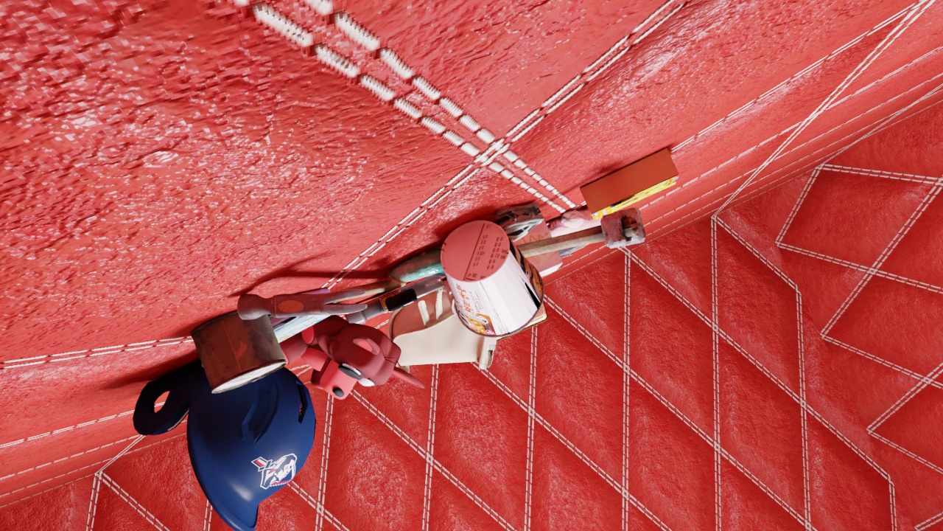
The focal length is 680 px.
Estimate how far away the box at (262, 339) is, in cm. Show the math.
Opposite edges: (200, 361), (328, 315)
Actual size across the view ≈ 17.8 cm
Apparent size = √((328 − 200)² + (361 − 315)²) = 136 px
Distance from the camera = focal length × actual size / apparent size = 680 × 17.8 / 136 = 89.0 cm
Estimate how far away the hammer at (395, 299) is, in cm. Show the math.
Opposite edges: (346, 319), (445, 279)
Actual size across the view ≈ 15.6 cm
Apparent size = √((445 − 346)² + (319 − 279)²) = 107 px
Distance from the camera = focal length × actual size / apparent size = 680 × 15.6 / 107 = 99.1 cm
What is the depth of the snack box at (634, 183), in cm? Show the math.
Opposite edges: (587, 204), (674, 164)
Actual size across the view ≈ 13.5 cm
Apparent size = √((674 − 587)² + (204 − 164)²) = 96 px
Distance from the camera = focal length × actual size / apparent size = 680 × 13.5 / 96 = 95.6 cm
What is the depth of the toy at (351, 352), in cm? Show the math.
Opposite edges: (281, 343), (422, 386)
Actual size across the view ≈ 21.9 cm
Apparent size = √((422 − 281)² + (386 − 343)²) = 147 px
Distance from the camera = focal length × actual size / apparent size = 680 × 21.9 / 147 = 101.3 cm
